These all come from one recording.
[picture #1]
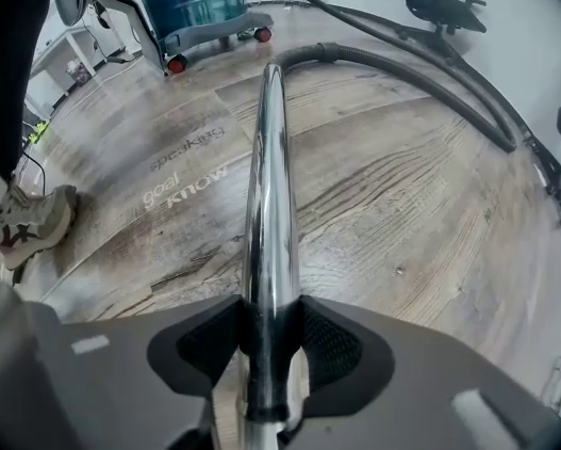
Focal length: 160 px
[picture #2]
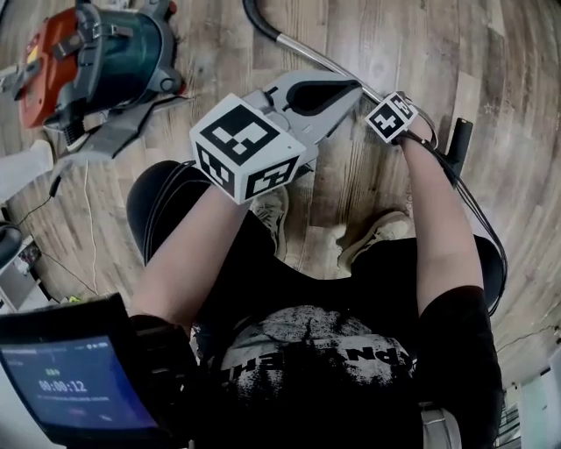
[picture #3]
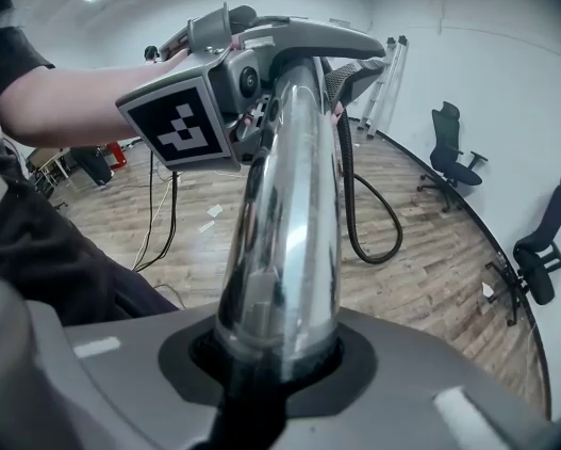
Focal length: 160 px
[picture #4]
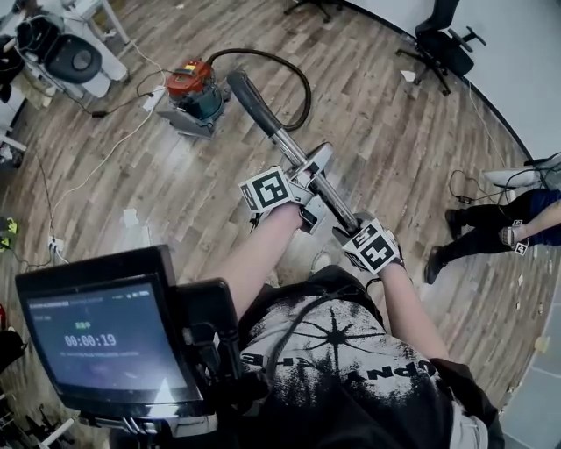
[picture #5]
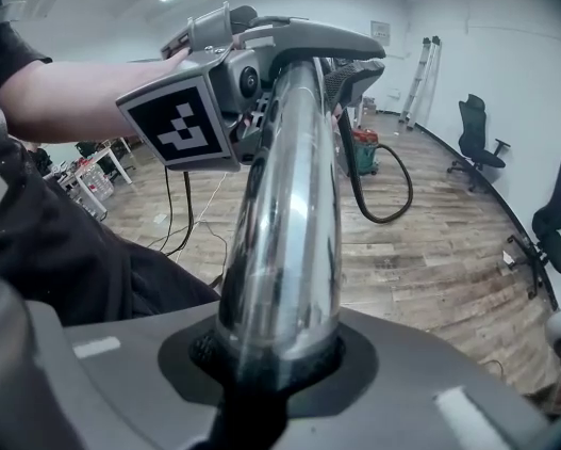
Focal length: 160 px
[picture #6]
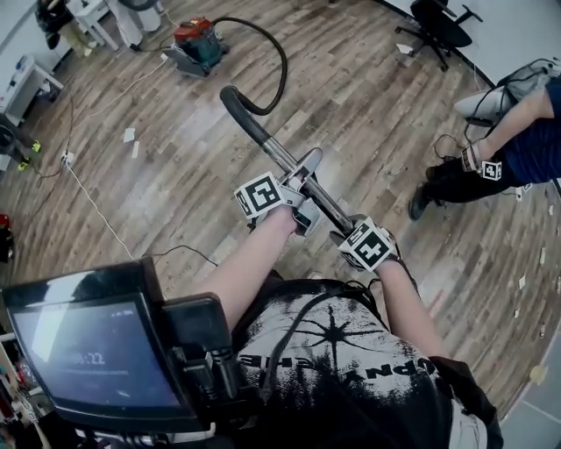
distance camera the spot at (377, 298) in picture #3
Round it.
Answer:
89 centimeters
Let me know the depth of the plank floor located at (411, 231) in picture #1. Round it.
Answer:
16 centimeters
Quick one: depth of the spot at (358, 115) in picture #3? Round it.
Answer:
306 centimeters
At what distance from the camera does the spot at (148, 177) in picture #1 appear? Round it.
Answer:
18 centimeters
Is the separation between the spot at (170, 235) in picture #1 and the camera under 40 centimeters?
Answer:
Yes
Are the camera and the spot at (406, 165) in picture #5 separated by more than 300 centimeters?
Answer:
No
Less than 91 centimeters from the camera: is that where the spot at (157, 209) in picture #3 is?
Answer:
No
